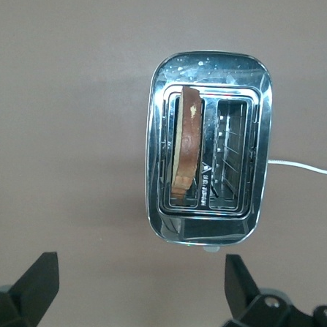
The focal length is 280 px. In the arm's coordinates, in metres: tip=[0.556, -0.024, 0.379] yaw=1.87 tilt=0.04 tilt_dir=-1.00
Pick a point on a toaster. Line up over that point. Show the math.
Toaster: pixel (158, 164)
Spot straight below the gripper: (159, 184)
Error right in the image ≈ 0.000 m
Error up in the image ≈ 0.026 m
Image right, in the arm's axes = (cos(yaw), sin(yaw)) = (cos(1.87), sin(1.87)) = (-0.295, 0.956)
Image up, in the arm's axes = (-sin(yaw), cos(yaw)) = (-0.956, -0.295)
Move = error right × image right + error up × image up = 0.000 × (-0.295, 0.956) + 0.026 × (-0.956, -0.295) = (-0.025, -0.008) m
Target = tip + move = (0.556, -0.024) + (-0.025, -0.008) = (0.531, -0.032) m
Distance to move = √((-0.025)² + (-0.008)²) = 0.026 m
Lined up already (within 0.02 m)? 0.026 ≥ 0.02, so no
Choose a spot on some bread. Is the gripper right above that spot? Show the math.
Bread: pixel (184, 142)
Spot straight below the gripper: (159, 184)
Error right in the image ≈ 0.030 m
Error up in the image ≈ 0.059 m
Image right, in the arm's axes = (cos(yaw), sin(yaw)) = (cos(1.87), sin(1.87)) = (-0.295, 0.956)
Image up, in the arm's axes = (-sin(yaw), cos(yaw)) = (-0.956, -0.295)
Move = error right × image right + error up × image up = 0.030 × (-0.295, 0.956) + 0.059 × (-0.956, -0.295) = (-0.065, 0.011) m
Target = tip + move = (0.556, -0.024) + (-0.065, 0.011) = (0.491, -0.013) m
Distance to move = √((-0.065)² + 0.011²) = 0.066 m
Lined up (within 0.02 m)? 0.066 ≥ 0.02, so no
